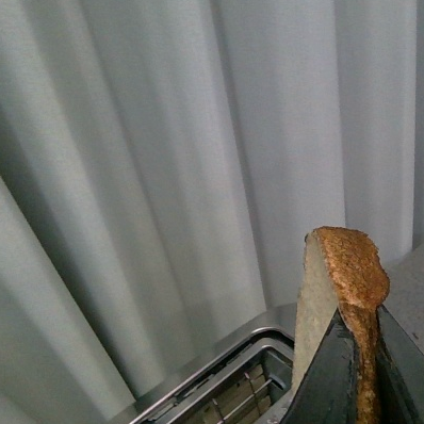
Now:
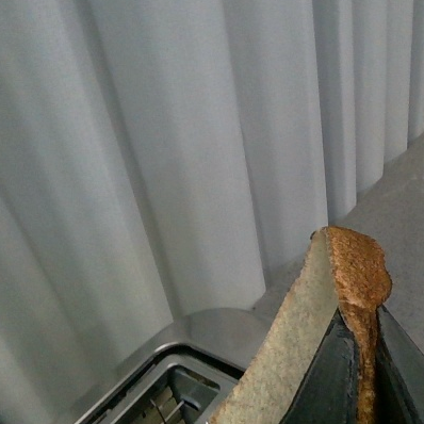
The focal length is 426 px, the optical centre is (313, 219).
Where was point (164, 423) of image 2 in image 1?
[254, 395]
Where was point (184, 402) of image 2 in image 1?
[272, 380]
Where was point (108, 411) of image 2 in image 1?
[211, 376]
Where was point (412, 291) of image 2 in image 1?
out of view
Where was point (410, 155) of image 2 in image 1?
out of view
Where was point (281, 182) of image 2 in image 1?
[378, 190]
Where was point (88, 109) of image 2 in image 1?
[217, 117]
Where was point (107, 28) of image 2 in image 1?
[237, 45]
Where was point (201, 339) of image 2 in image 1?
[291, 328]
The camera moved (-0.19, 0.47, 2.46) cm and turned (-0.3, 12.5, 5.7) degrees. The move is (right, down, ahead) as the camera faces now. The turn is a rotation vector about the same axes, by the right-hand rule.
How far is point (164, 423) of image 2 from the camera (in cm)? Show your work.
Match in image 1: (254, 395)
Lens distortion: small
With the camera's turn undone = (254, 395) rotated by (0.3, -12.5, -5.7) degrees = (174, 411)
Disparity in y = 411 - 423 = -12 px
Pixels from centre = 411 - 219 = 192 px
Depth = (focal length · move down - pixels from centre · move ahead) / disparity = (426 · 0.47 - 192 · 2.46) / (-12) = (200.22 - 472.32) / (-12) = -272.1 / (-12) = 22.7 cm
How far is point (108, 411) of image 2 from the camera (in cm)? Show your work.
Match in image 1: (211, 376)
Lens distortion: small
With the camera's turn undone = (211, 376) rotated by (0.3, -12.5, -5.7) degrees = (124, 400)
Disparity in x = 124 - 108 = 16 px
Pixels from centre = 124 - 313 = -189 px
Depth = (focal length · move right - pixels from centre · move ahead) / disparity = (426 · (-0.19) - (-189) · 2.46) / 16 = (-80.94 - (-464.94)) / 16 = 384 / 16 = 24.0 cm
